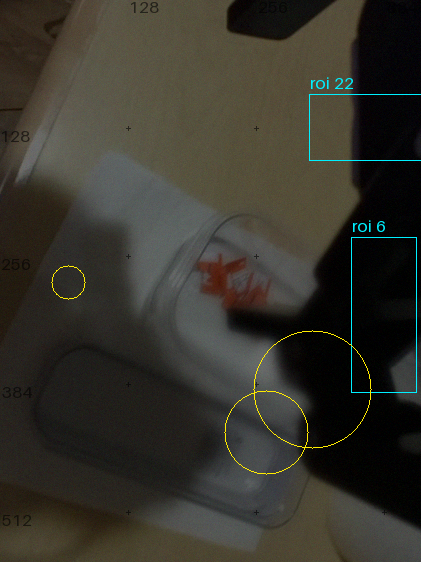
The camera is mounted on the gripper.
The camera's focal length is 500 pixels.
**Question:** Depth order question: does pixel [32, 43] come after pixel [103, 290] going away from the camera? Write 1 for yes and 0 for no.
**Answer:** 1

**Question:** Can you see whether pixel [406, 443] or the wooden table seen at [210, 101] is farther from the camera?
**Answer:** the wooden table seen at [210, 101]

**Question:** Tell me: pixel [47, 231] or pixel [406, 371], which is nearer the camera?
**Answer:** pixel [47, 231]

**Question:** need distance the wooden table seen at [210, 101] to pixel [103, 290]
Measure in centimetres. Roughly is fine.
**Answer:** 20 cm

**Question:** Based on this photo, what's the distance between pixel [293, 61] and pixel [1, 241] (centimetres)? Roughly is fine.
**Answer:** 33 cm

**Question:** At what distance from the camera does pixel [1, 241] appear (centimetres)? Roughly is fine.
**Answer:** 39 cm

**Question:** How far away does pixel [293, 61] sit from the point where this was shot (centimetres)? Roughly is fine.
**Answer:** 50 cm

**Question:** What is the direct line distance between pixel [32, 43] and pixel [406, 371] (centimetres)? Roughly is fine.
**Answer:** 114 cm

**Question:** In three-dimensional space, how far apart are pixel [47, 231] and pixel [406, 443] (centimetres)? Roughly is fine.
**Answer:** 36 cm

